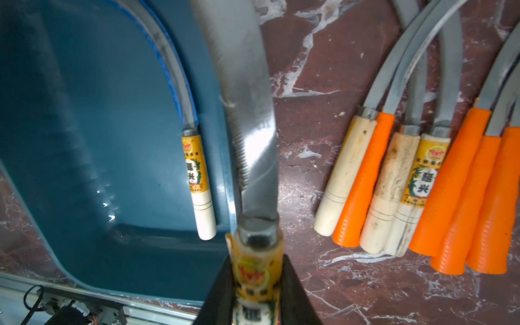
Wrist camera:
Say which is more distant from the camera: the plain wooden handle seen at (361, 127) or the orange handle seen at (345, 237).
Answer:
the orange handle
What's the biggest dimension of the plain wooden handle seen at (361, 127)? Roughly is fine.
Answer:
approximately 5 inches
